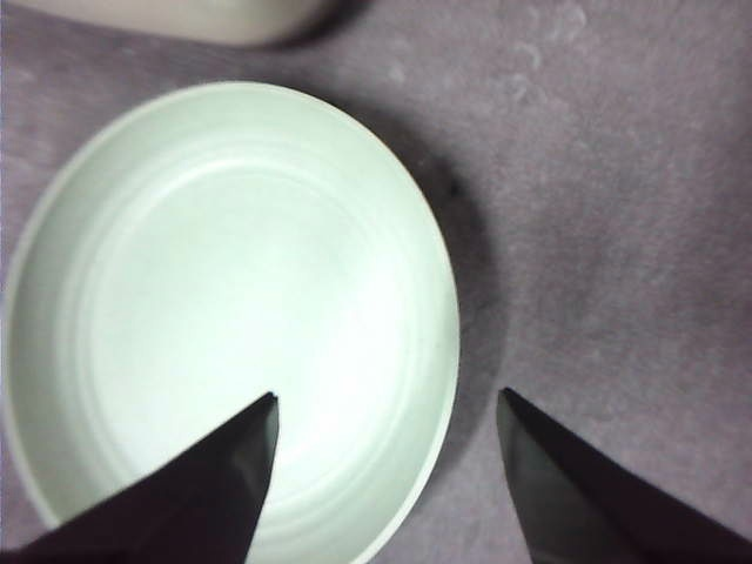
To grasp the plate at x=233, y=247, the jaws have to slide left.
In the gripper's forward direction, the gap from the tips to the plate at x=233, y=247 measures 0.115 meters.
